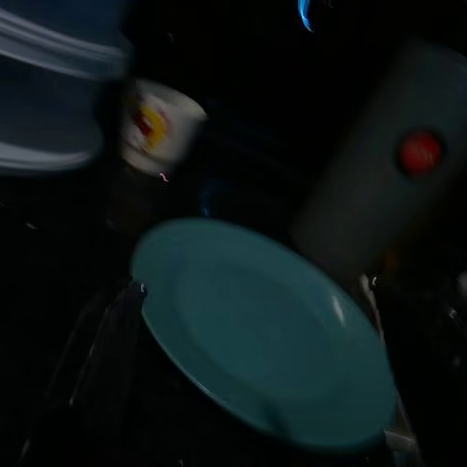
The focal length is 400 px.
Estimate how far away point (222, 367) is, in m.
0.249
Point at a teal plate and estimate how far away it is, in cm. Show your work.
Pixel: (267, 336)
Edge pixels: (140, 242), (388, 424)
Apparent size = √((388 − 140)² + (424 − 242)²) = 308 px
Physical size ≈ 21.1 cm
Depth = focal length × physical size ÷ apparent size = 400 × 21.1 ÷ 308 = 27.4 cm
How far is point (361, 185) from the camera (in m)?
0.409
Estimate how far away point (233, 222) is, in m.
0.441
